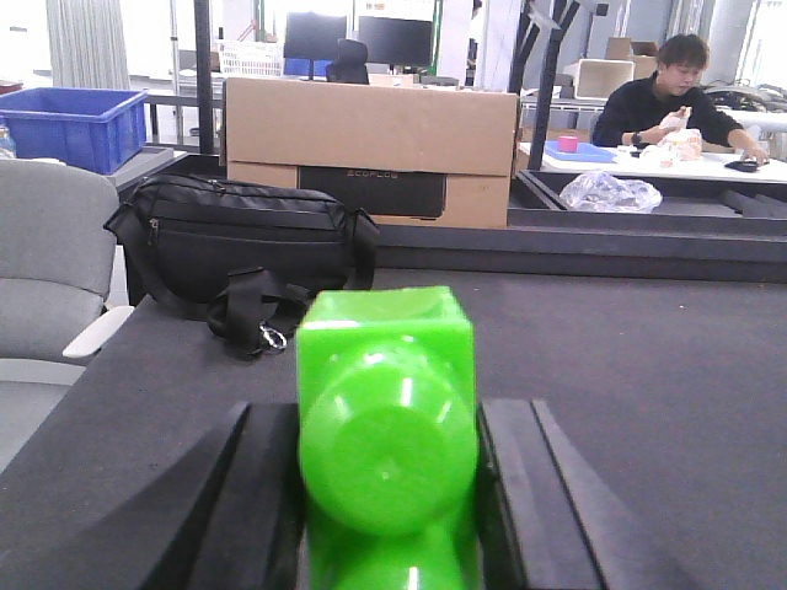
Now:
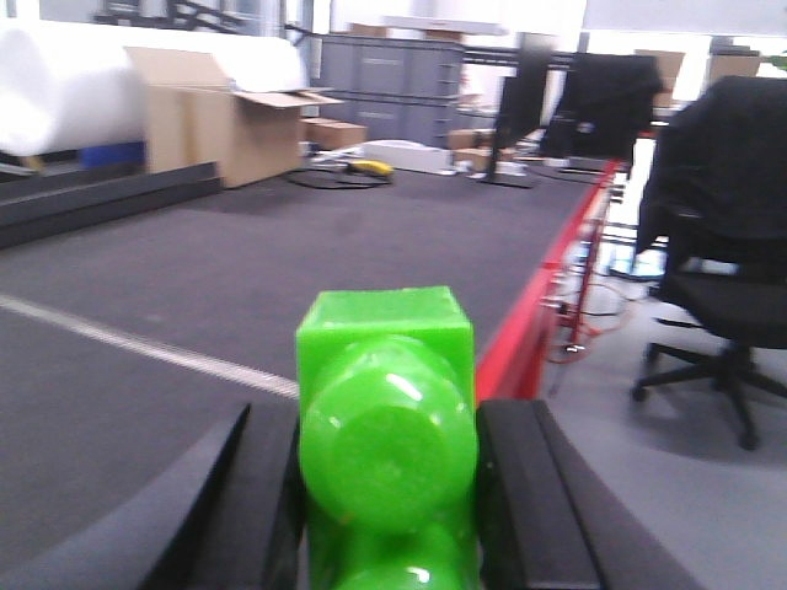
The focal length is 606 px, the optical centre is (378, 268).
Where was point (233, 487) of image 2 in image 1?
on the gripper
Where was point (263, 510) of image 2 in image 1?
on the gripper
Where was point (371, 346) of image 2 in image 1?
moved
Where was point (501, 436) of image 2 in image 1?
on the gripper
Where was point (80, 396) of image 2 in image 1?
[121, 427]
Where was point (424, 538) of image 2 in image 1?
moved
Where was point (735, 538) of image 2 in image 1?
out of view
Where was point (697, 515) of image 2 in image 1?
out of view
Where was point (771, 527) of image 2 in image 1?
out of view
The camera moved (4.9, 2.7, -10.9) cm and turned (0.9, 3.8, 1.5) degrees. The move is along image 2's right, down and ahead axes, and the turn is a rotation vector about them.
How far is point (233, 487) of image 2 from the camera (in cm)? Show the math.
Same point in image 1: it moves with the camera, so can't triangulate
Estimated depth ≈ 9.2 cm
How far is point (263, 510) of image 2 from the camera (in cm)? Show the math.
Same point in image 1: it moves with the camera, so can't triangulate
Estimated depth ≈ 8.7 cm
